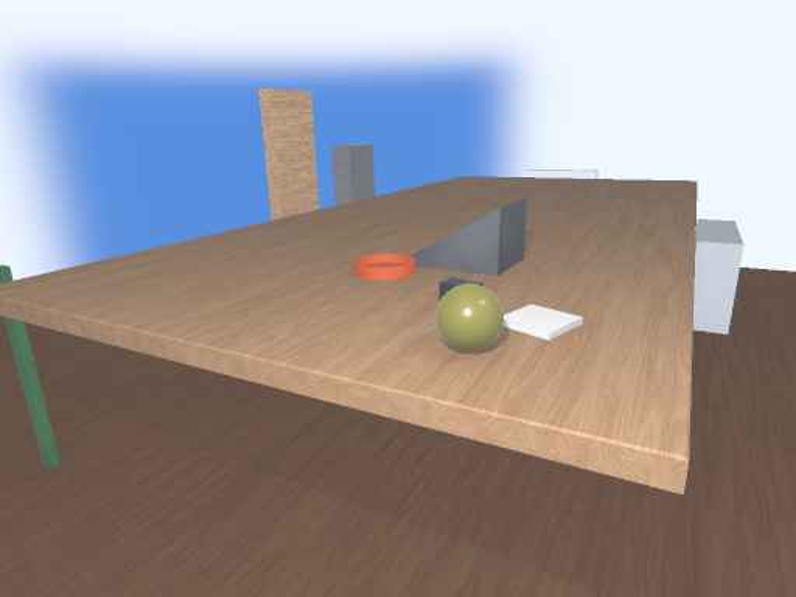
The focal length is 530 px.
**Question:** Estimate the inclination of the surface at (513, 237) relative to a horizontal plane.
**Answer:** ~90°

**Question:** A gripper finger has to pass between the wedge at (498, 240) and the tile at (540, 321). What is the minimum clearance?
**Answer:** ~15.6 cm

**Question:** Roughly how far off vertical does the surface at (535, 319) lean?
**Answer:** ~90°

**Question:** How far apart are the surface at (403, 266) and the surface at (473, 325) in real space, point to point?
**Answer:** ~30.9 cm

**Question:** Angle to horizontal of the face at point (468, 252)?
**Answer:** ~90°

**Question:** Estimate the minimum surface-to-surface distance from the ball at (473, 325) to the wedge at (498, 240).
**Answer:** ~24.6 cm

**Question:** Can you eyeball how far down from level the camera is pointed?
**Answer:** ~18°

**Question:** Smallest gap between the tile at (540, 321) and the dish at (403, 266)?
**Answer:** ~21.7 cm

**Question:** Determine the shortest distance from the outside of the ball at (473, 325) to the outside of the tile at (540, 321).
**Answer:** ~4.5 cm

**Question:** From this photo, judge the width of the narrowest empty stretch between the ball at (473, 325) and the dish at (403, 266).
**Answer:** ~23.9 cm

